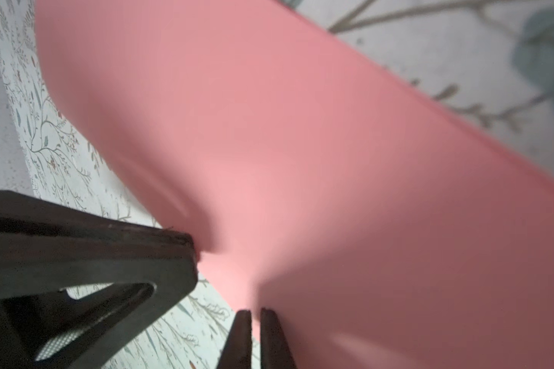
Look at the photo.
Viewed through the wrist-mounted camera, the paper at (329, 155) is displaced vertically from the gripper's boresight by 6.3 centimetres up.
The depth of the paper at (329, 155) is 6.5 centimetres.
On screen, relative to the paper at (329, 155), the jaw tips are lower.
